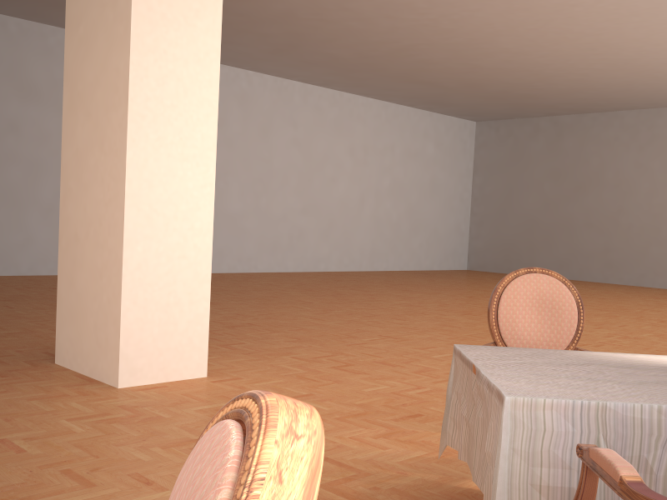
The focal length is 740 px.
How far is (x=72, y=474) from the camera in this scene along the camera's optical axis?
296cm

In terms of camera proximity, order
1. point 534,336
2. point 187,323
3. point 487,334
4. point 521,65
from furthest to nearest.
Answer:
point 521,65
point 487,334
point 187,323
point 534,336

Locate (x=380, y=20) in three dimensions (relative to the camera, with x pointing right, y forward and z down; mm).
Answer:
(670, 10643, -3277)

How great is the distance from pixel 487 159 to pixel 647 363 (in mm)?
17967

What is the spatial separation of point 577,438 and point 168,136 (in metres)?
3.47

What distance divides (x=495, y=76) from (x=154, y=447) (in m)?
12.2

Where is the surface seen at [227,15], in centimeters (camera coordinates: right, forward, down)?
(-154, 1072, -339)

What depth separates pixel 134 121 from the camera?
175 inches

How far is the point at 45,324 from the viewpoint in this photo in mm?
6802

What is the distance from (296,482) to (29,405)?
12.9ft

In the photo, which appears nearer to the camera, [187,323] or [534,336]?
[534,336]

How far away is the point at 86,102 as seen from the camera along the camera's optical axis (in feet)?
15.7

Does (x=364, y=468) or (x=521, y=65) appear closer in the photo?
(x=364, y=468)

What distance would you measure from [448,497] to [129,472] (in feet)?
4.29

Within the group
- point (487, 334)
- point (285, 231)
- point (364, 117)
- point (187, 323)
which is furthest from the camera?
point (364, 117)

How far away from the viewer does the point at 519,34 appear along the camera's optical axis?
436 inches

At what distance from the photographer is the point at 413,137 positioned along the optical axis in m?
18.3

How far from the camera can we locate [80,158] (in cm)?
484

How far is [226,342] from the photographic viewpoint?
20.8 ft

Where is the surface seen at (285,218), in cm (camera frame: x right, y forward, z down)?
(-101, 1550, -65)

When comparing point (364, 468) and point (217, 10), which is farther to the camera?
point (217, 10)

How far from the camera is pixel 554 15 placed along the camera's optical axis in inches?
395

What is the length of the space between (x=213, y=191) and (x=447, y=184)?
15.0m
